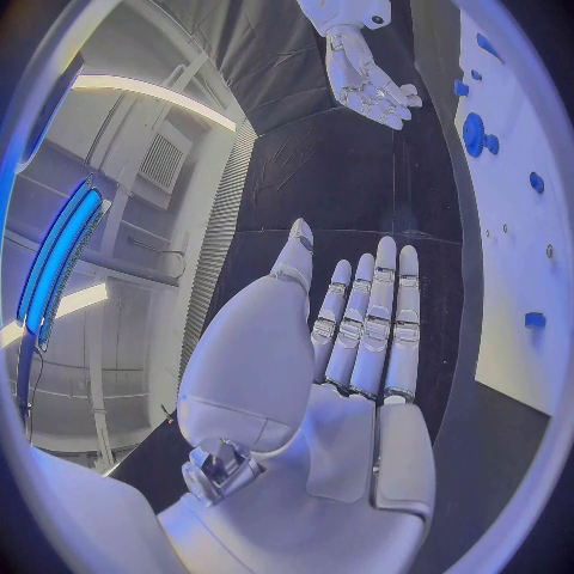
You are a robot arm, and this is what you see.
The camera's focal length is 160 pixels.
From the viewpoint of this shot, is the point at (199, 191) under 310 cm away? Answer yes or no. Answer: Yes.
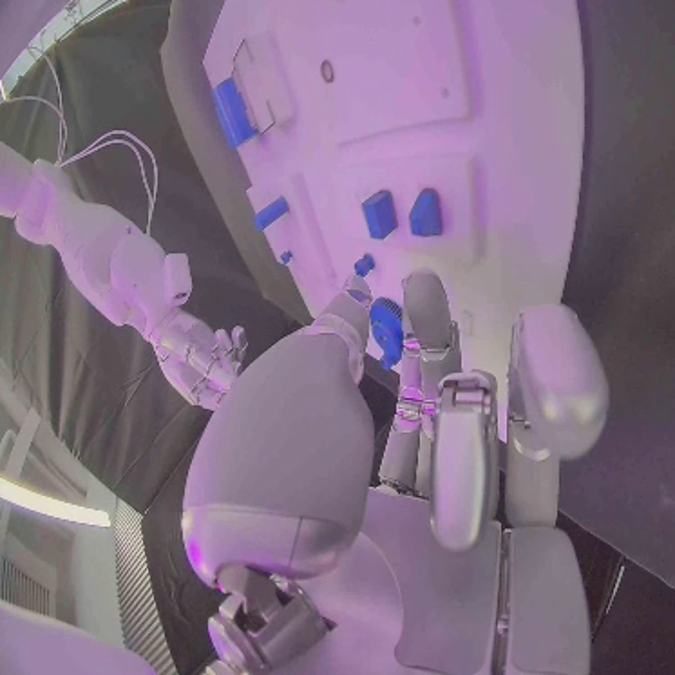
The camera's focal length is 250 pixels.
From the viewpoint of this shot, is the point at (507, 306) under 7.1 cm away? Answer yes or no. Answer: No.
